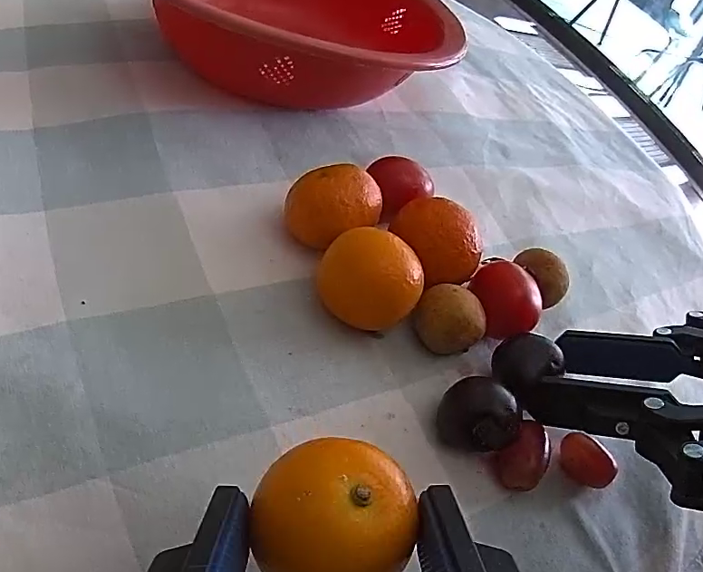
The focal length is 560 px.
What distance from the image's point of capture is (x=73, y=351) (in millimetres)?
161

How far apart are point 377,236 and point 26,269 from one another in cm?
12.5

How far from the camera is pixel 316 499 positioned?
10.4 centimetres

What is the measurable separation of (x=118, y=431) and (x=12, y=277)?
6.9 cm

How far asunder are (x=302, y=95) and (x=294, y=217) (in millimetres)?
84

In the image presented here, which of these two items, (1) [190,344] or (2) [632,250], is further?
(2) [632,250]

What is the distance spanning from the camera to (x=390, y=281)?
19.4 cm

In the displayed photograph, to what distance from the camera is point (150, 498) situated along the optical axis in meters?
0.143

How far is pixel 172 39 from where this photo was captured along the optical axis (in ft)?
0.842

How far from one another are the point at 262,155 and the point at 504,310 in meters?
0.129

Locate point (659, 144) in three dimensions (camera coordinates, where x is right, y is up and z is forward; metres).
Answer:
(1.265, 0.620, 2.021)

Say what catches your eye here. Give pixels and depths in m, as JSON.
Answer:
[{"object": "red perforated basin", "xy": [294, 16], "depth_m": 0.357}]

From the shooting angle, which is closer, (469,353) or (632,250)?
(469,353)

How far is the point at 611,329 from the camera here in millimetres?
277

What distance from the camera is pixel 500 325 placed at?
0.731 ft

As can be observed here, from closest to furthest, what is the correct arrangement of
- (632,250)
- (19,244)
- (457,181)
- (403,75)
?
1. (19,244)
2. (403,75)
3. (457,181)
4. (632,250)

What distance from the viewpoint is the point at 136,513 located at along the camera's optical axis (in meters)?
0.139

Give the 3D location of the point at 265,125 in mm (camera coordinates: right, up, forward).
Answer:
(-42, 81, 271)
